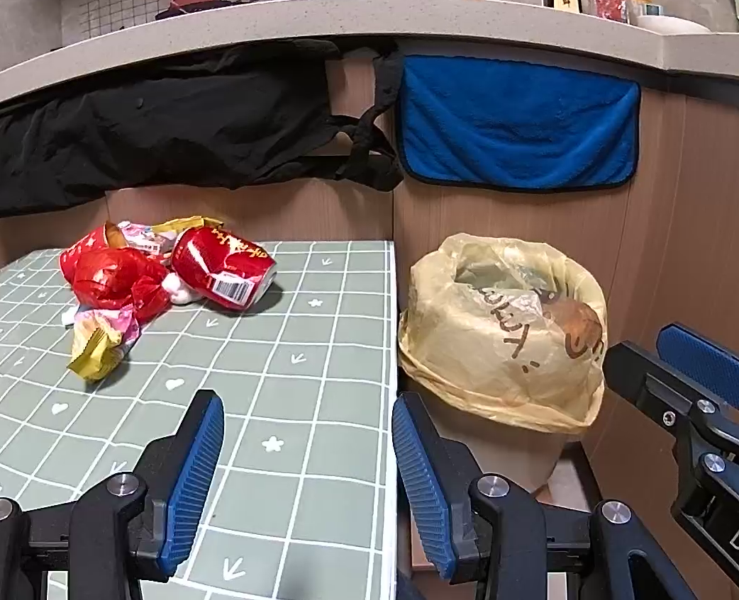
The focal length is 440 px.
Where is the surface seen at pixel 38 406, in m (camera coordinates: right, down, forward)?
(-0.277, 0.095, 0.286)

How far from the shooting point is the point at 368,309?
0.445m

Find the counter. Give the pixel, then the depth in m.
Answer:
(374, 14), 0.445 m

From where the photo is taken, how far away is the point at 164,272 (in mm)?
444

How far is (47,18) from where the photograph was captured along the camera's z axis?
0.803 metres

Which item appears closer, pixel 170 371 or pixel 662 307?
pixel 170 371

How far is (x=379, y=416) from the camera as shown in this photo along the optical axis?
314 millimetres

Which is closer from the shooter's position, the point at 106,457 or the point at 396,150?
the point at 106,457

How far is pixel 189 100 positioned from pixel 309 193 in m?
0.208

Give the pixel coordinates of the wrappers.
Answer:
[156, 295]

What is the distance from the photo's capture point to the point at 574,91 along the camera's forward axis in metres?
0.492

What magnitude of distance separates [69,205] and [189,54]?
314 millimetres

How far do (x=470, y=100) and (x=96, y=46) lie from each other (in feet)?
1.701

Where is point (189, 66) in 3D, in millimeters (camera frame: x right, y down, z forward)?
(-227, -310, 479)

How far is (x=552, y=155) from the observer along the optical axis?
1.754 feet

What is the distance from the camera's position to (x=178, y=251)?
16.49 inches

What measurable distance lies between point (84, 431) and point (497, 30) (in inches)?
23.75

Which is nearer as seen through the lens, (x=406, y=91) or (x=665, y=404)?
(x=665, y=404)

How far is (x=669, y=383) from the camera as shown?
119 millimetres
